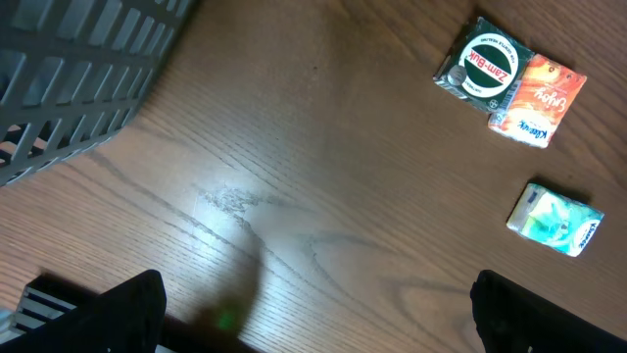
**How far must the fingertips go to be at the teal packet located at (552, 220)? Use cm.**
I estimate 32.7 cm.

